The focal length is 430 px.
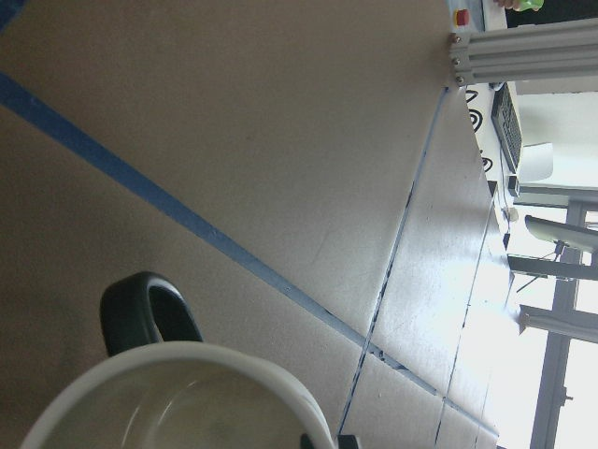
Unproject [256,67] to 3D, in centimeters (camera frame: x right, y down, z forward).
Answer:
(-2.6, -9.8, 26.8)

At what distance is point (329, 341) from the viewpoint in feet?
1.261

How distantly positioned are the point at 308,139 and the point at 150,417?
216 millimetres

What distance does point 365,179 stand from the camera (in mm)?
404

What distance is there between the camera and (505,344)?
1185 millimetres

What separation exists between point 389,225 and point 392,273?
58 millimetres

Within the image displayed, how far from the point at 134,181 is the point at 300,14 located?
17.3 centimetres

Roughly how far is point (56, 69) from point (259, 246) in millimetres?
156

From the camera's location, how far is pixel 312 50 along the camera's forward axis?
313 mm

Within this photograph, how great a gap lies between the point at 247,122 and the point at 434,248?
40.2 cm

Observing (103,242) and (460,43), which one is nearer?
(103,242)

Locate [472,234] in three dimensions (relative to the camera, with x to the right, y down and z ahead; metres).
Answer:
(0.300, 0.014, 0.751)

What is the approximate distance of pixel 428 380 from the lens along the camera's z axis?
64.0 centimetres

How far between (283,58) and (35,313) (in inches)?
8.21

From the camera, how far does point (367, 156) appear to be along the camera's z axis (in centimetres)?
40.3

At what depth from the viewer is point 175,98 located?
22.2 cm

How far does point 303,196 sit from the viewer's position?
1.065 feet

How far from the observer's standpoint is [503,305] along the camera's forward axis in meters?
1.085

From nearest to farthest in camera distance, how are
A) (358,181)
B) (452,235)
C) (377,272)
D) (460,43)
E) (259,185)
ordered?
(259,185) < (358,181) < (377,272) < (460,43) < (452,235)

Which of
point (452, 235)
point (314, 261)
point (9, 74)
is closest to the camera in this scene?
point (9, 74)

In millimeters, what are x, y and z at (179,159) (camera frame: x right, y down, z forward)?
(-63, -35, 229)

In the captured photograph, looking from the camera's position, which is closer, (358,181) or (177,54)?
(177,54)

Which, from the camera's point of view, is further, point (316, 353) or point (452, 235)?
point (452, 235)
